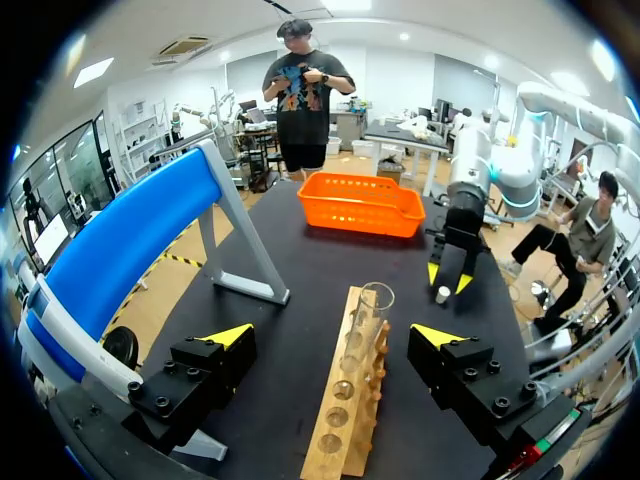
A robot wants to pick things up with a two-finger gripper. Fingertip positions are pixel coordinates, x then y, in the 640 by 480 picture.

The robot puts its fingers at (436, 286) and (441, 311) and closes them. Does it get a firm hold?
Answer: Yes

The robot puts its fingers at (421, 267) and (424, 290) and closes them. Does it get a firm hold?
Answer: No

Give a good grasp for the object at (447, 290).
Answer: [[431, 292], [449, 304]]

